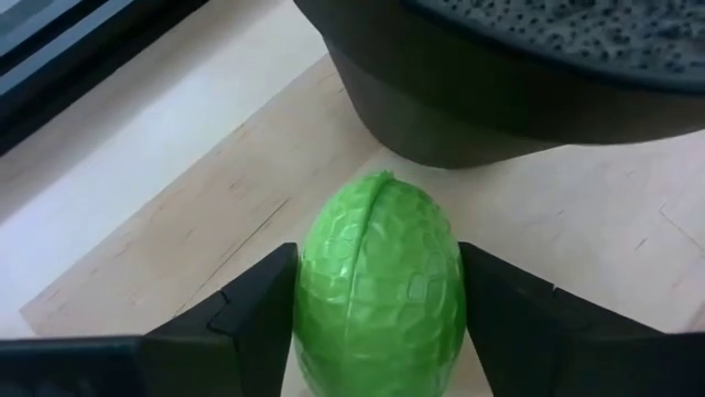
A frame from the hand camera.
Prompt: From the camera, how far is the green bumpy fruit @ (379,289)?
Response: Looks like 8.2cm.

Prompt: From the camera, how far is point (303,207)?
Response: Looks like 13.4cm.

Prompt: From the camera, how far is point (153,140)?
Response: Looks like 14.0cm.

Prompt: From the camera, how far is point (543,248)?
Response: Looks like 13.0cm.

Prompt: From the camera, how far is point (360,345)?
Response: Looks like 8.1cm.

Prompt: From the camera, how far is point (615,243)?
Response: Looks like 13.0cm.

